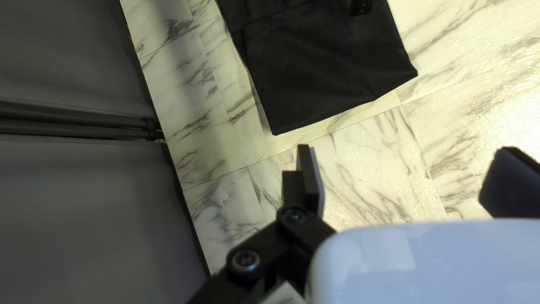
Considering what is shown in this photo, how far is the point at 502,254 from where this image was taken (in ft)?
0.225

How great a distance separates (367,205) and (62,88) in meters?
0.556

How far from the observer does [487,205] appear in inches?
5.67

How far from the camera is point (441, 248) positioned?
0.231 ft

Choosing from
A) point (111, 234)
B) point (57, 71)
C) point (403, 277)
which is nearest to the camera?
point (403, 277)

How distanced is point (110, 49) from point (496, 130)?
0.741 metres

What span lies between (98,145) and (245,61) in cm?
30.6

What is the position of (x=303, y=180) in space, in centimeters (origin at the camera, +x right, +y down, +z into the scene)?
(1.2, 0.8, 11.5)

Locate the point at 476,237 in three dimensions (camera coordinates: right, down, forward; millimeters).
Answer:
(50, 19, 73)

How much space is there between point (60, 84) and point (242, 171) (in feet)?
1.133

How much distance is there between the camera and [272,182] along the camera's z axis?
0.593 meters

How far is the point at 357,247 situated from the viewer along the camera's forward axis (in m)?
0.072

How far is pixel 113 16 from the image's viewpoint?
684 millimetres

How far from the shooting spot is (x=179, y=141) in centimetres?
65.2

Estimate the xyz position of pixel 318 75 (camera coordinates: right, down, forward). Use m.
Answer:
(0.086, -0.152, 0.549)

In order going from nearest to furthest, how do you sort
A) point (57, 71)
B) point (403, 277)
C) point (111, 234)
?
point (403, 277) < point (111, 234) < point (57, 71)

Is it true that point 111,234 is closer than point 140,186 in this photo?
Yes

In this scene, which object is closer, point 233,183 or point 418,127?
point 418,127

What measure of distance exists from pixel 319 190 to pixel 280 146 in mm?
479

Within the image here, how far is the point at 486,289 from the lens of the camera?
0.061 meters

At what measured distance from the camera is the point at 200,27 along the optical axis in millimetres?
631

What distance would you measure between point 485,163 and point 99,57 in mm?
727
